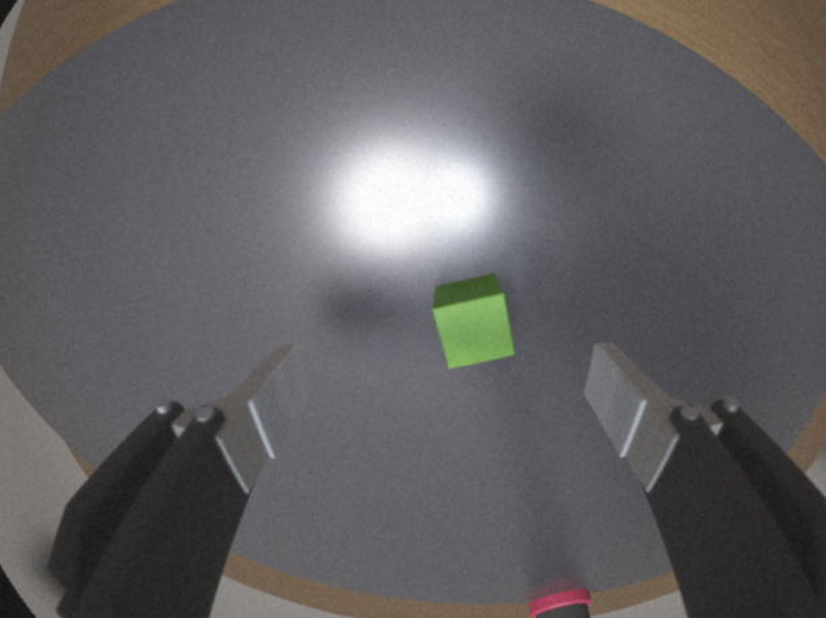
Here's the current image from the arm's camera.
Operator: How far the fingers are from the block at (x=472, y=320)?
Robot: about 1.0 inches
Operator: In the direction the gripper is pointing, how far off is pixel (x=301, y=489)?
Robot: about 2.1 inches
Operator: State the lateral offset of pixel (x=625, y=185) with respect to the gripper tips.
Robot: 3.0 inches to the right
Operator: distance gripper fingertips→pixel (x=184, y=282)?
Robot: about 6.1 inches
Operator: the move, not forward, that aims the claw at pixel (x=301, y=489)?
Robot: 4.3 inches to the left / 5.7 inches down
